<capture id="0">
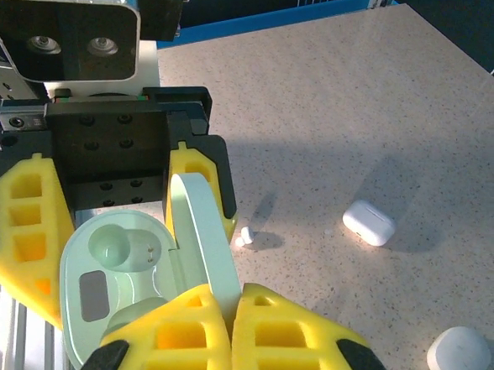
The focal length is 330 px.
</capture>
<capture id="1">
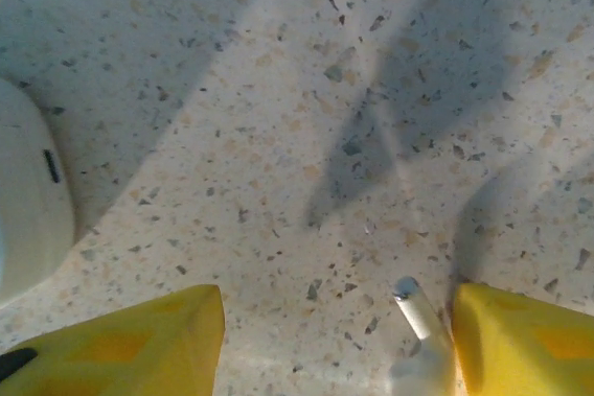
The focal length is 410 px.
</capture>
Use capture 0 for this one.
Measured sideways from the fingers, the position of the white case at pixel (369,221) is 17.2 centimeters right.
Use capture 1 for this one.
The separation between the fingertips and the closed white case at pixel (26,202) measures 7.3 centimeters.
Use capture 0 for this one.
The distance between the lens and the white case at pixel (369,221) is 40.0 centimeters.
